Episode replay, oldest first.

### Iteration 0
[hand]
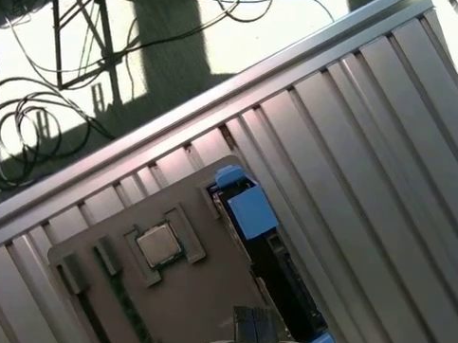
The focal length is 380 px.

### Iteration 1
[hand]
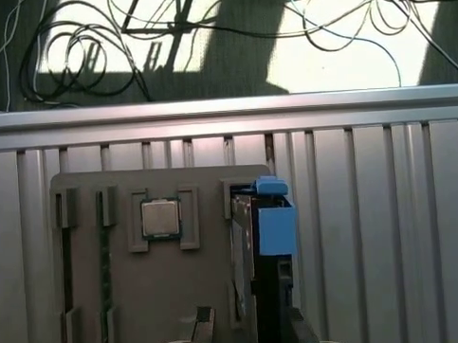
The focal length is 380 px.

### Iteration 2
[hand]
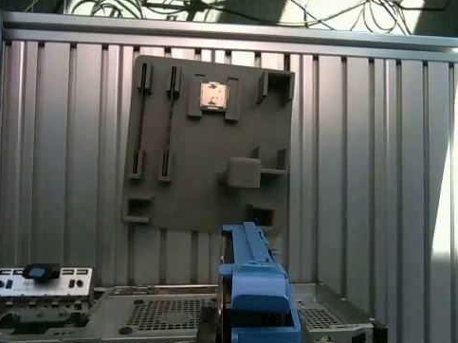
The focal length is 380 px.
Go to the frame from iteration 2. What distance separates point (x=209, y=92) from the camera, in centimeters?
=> 47.4 cm.
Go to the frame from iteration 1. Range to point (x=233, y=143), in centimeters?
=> 36.9 cm.
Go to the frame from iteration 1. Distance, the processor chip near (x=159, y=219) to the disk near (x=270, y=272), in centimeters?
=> 15.9 cm.
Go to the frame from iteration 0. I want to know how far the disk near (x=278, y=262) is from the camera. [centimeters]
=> 21.9 cm.
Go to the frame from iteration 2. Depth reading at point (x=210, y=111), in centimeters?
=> 48.1 cm.
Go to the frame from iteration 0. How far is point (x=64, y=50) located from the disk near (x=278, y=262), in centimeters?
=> 124.0 cm.
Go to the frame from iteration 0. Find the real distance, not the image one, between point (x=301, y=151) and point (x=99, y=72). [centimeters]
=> 102.7 cm.
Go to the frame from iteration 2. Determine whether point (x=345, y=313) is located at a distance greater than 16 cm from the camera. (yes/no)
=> Yes.
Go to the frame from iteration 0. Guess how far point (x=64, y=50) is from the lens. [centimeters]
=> 122.5 cm.
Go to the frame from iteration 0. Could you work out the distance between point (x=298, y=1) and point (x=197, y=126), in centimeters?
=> 105.9 cm.
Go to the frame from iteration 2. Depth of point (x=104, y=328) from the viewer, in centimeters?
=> 32.4 cm.
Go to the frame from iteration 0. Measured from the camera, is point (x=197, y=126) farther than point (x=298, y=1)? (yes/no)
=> No.
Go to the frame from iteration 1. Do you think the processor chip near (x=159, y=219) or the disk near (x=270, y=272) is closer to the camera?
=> The disk.
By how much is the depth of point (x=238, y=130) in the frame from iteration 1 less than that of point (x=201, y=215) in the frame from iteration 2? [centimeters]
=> 10.9 cm.
